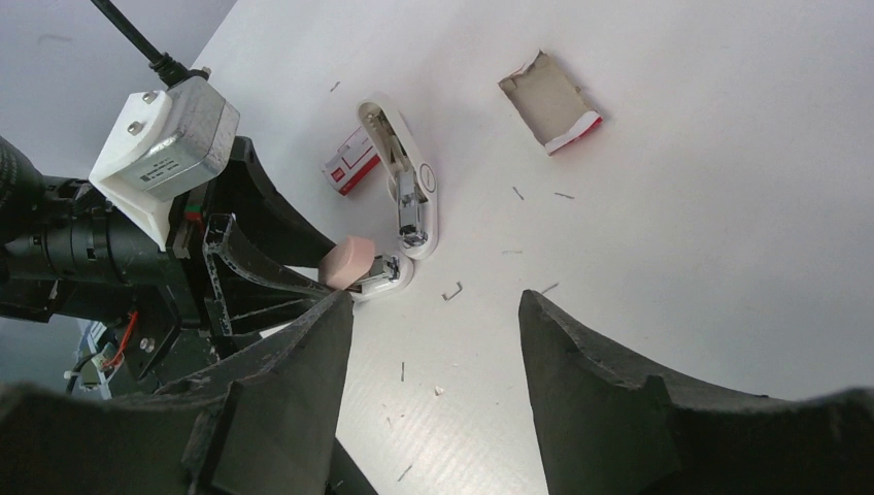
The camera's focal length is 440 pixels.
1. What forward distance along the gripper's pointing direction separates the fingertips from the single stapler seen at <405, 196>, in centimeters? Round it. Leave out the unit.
14
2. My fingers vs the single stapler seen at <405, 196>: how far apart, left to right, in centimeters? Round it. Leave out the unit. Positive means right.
-2
